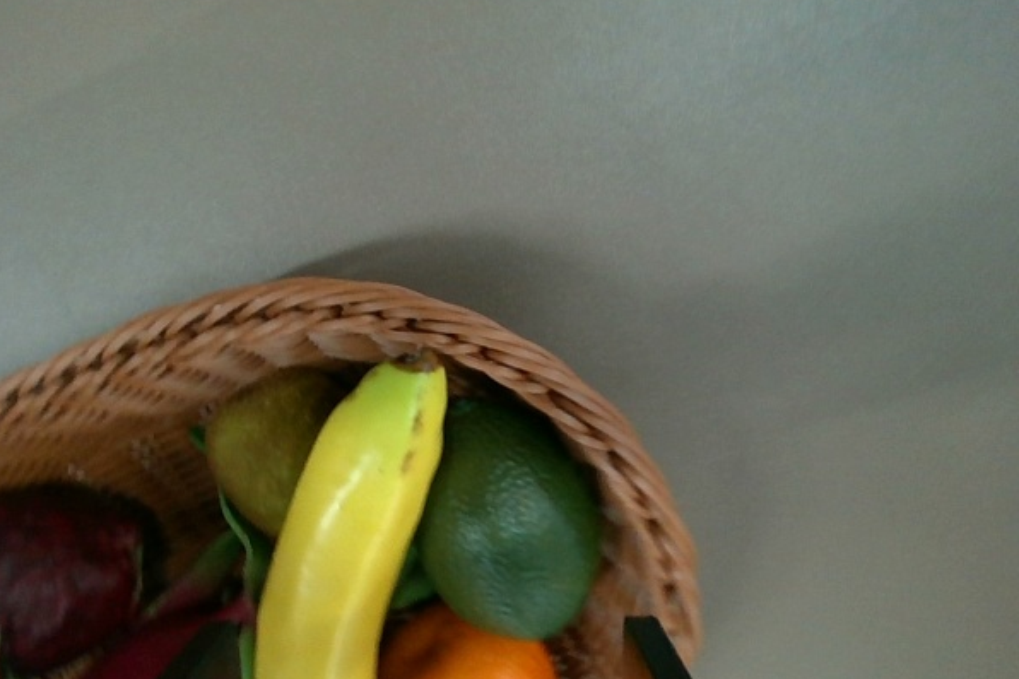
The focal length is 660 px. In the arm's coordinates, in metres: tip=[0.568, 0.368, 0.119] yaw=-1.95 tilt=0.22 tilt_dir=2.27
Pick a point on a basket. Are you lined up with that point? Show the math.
Basket: at (101, 414)
Spot straight below the gripper: (457, 530)
Offset right in the image ≈ -0.135 m
Offset up in the image ≈ 0.026 m
Image right, in the arm's axes = (cos(yaw), sin(yaw)) = (cos(-1.95), sin(-1.95)) = (-0.370, -0.929)
Image up, in the arm's axes = (-sin(yaw), cos(yaw)) = (0.929, -0.370)
Move = offset right · image right + offset up · image up = -0.135 · (-0.370, -0.929) + 0.026 · (0.929, -0.370) = (0.074, 0.116) m
New position = tip + move = (0.568, 0.368) + (0.074, 0.116) = (0.642, 0.484) m
Distance to move = √(0.074² + 0.116²) = 0.138 m
Lined up (within 0.02 m)? 0.138 ≥ 0.02, so no
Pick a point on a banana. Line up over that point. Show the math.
Banana: at (359, 498)
Spot straight below the gripper: (457, 530)
Offset right in the image ≈ -0.026 m
Offset up in the image ≈ 0.017 m
Image right, in the arm's axes = (cos(yaw), sin(yaw)) = (cos(-1.95), sin(-1.95)) = (-0.370, -0.929)
Image up, in the arm's axes = (-sin(yaw), cos(yaw)) = (0.929, -0.370)
Move = offset right · image right + offset up · image up = -0.026 · (-0.370, -0.929) + 0.017 · (0.929, -0.370) = (0.025, 0.018) m
New position = tip + move = (0.568, 0.368) + (0.025, 0.018) = (0.593, 0.386) m
Distance to move = √(0.025² + 0.018²) = 0.031 m
Lined up before the move (within 0.02 m)? 0.031 ≥ 0.02, so no
